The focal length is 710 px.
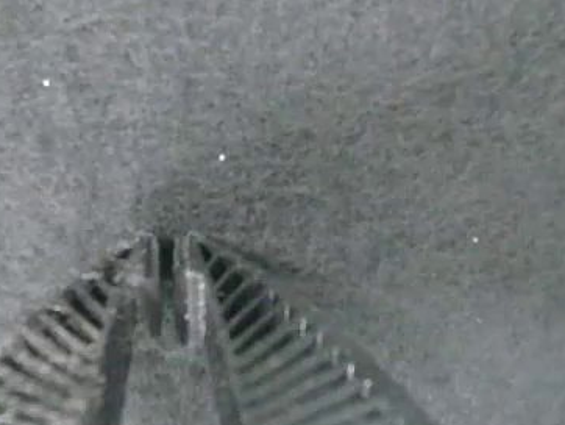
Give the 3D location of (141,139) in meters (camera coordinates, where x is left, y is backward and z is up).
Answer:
(0.024, -0.120, 0.012)

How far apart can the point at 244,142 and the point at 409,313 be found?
4.8 centimetres

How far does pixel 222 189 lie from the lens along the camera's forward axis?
126mm

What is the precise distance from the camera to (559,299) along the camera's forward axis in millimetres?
145

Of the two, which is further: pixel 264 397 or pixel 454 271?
pixel 454 271

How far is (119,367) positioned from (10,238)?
36 millimetres

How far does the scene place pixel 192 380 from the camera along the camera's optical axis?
141mm

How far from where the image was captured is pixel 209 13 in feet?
0.37

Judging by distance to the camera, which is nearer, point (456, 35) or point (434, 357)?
point (456, 35)

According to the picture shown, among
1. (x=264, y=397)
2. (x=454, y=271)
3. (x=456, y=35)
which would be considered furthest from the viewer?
(x=454, y=271)

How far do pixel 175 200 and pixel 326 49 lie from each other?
0.123ft

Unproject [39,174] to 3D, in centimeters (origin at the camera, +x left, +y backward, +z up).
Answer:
(4.2, -12.0, 0.7)

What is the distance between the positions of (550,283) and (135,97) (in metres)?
0.09

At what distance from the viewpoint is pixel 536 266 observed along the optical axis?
0.14 meters

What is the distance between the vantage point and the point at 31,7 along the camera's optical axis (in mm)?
109

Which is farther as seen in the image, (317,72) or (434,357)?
(434,357)

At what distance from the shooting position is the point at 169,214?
12.7 centimetres

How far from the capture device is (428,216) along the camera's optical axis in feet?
0.44

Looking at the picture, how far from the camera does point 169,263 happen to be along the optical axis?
130 millimetres

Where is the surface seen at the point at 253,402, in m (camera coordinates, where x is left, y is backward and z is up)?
(0.004, -0.094, -0.024)

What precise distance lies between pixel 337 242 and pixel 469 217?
0.080 ft

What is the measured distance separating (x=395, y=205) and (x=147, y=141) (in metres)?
0.05

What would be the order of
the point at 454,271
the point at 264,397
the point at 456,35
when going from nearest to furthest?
the point at 264,397
the point at 456,35
the point at 454,271
